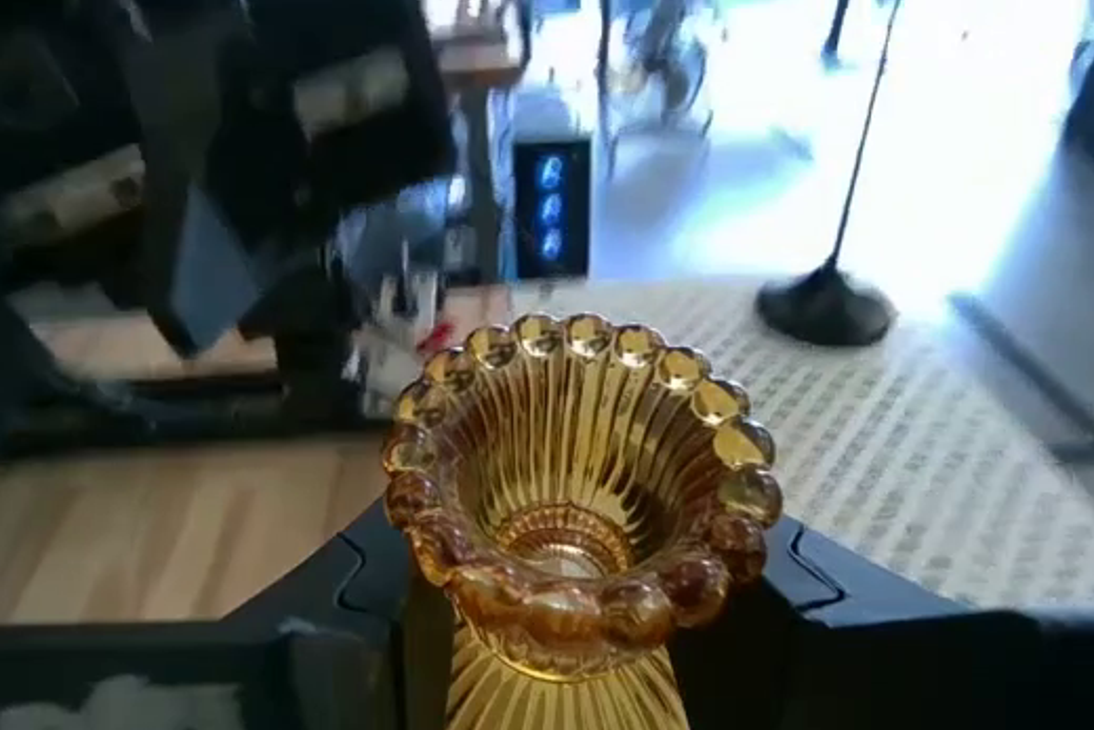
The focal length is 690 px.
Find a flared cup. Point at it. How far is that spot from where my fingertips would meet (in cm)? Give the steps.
Where the fingertips would meet: at (563, 483), depth: about 10.9 cm
Flared cup: at (569, 543), depth: about 7.9 cm
Forward = object depth - fingertip depth = 7.9 - 10.9 = -3.0 cm
Right of the fingertips: about -0.2 cm
Down from the fingertips: about 0.2 cm
Distance = sqrt(forward^2 + right^2 + down^2) = sqrt((-3.0)^2 + (-0.2)^2 + 0.2^2) = 3.0 cm
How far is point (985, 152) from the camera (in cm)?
284.0
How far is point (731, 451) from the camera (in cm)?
7.1
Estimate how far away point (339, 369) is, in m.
0.50
